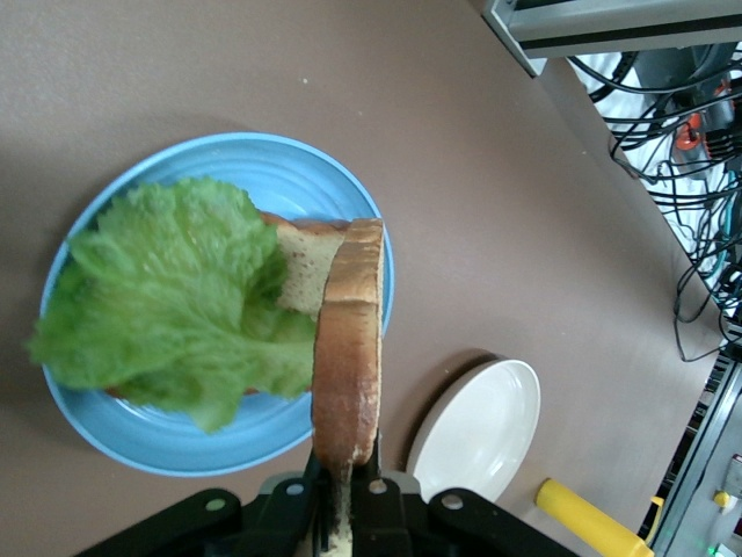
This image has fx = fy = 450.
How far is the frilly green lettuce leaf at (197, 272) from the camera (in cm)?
22.6
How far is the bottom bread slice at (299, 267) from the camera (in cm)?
27.2
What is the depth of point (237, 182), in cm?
24.8
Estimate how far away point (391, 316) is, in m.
0.366
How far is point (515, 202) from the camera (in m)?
0.426
